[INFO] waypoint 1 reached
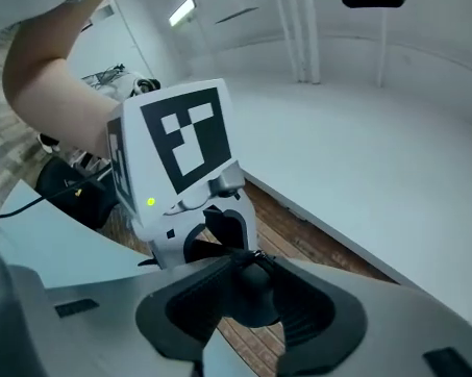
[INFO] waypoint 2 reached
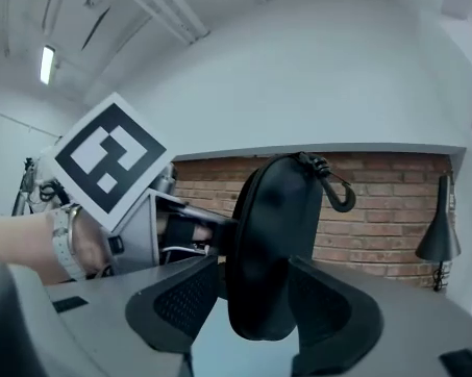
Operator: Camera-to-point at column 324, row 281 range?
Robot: Looks like 6.9 centimeters.
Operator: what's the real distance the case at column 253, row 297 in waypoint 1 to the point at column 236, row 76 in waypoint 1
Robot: Approximately 298.9 centimeters.
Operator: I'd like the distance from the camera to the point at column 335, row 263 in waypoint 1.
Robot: Estimated at 60.1 centimeters.
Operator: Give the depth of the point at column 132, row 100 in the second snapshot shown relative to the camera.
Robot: Roughly 166.3 centimeters.
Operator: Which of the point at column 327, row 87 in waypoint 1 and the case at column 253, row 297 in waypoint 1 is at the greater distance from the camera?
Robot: It would be the point at column 327, row 87 in waypoint 1.
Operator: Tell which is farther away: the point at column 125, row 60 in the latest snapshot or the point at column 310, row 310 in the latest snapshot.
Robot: The more distant is the point at column 125, row 60 in the latest snapshot.
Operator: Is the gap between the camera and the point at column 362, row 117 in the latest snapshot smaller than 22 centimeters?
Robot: No.
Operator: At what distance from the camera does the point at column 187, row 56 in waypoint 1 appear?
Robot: That's 312.0 centimeters.
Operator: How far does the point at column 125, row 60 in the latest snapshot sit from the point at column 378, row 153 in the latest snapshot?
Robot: It's about 319.4 centimeters.
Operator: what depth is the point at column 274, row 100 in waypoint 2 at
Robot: Somewhere near 72.7 centimeters.
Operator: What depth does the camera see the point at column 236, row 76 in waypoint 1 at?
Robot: I'd estimate 234.0 centimeters.
